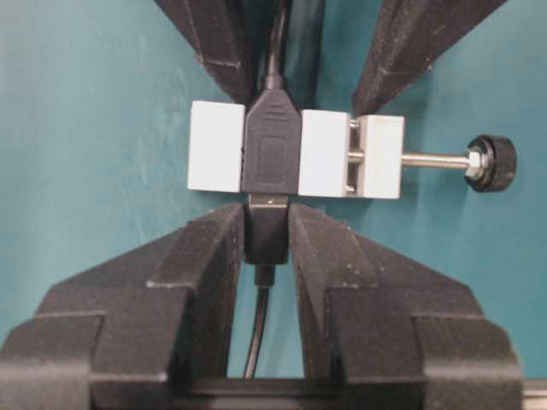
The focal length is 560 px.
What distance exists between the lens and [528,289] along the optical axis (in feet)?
0.642

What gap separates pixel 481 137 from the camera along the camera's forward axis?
0.563 feet

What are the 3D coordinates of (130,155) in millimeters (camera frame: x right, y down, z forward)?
(-42, -17, 166)

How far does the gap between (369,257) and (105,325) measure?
0.048 m

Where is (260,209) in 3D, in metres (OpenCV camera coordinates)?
(-0.003, -0.001, 0.165)

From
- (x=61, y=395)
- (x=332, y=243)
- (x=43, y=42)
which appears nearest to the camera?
(x=61, y=395)

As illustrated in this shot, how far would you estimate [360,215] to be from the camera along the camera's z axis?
18.2 centimetres

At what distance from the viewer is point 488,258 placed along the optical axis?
0.630ft

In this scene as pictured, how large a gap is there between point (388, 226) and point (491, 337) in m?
0.114

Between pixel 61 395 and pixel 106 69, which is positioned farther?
pixel 106 69

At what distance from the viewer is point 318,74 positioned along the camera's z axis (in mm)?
175

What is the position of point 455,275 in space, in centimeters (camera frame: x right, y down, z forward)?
(6.3, 2.1, 19.0)

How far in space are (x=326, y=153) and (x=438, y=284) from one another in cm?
7.0

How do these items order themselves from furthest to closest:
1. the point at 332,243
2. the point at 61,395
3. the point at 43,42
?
the point at 43,42, the point at 332,243, the point at 61,395

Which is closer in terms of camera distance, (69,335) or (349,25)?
(69,335)

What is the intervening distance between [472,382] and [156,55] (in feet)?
0.437

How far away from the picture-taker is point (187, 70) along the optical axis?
0.549 feet

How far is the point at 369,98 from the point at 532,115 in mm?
79

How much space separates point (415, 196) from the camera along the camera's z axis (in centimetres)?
18.5

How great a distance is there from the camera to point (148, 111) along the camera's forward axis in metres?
0.166

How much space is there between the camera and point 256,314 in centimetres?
17.6

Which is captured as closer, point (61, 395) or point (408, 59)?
point (61, 395)

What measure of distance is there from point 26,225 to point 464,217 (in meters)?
0.140
